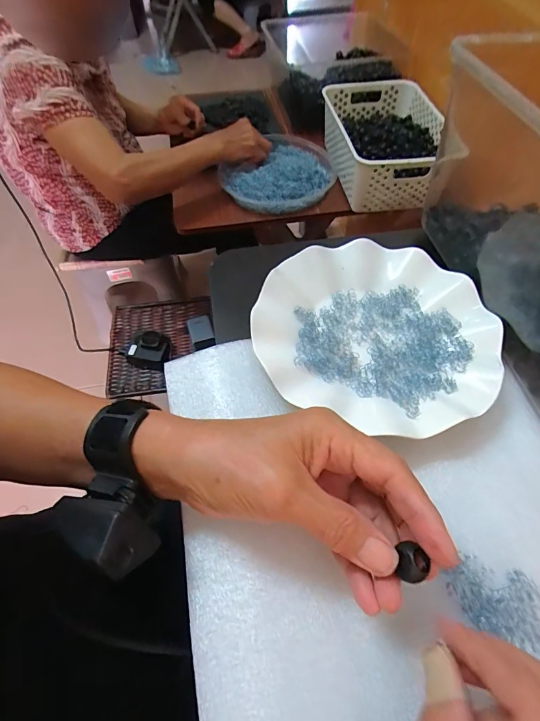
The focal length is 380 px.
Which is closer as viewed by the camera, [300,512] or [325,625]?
[300,512]

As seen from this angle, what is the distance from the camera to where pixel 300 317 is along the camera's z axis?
0.312 metres

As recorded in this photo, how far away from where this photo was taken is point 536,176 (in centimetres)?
69.9

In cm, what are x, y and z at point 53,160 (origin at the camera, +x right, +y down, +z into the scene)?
(-41.6, -38.5, 72.7)

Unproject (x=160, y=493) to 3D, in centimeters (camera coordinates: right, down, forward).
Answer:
(-6.3, 7.7, 21.9)

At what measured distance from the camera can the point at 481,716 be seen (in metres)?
0.163

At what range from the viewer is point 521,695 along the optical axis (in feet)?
0.446

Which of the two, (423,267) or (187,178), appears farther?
(187,178)

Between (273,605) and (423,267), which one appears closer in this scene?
(273,605)

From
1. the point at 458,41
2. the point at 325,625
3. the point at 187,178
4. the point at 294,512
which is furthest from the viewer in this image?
the point at 187,178

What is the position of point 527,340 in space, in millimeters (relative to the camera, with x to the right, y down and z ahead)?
(181, -14, 266)

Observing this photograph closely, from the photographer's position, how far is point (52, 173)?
2.489 ft

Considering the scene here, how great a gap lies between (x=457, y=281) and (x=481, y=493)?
0.172 m

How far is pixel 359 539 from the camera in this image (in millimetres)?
179

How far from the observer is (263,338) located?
286 millimetres

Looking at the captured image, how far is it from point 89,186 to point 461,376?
827mm

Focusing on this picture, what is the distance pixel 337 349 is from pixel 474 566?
16.3 centimetres

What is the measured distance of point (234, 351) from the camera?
305mm

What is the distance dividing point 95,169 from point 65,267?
41.5 centimetres

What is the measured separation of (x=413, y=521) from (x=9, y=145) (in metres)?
0.892

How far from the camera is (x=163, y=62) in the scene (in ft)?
7.471

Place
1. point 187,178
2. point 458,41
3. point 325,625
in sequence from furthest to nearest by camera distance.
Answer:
point 187,178, point 458,41, point 325,625

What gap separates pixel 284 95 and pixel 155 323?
662mm
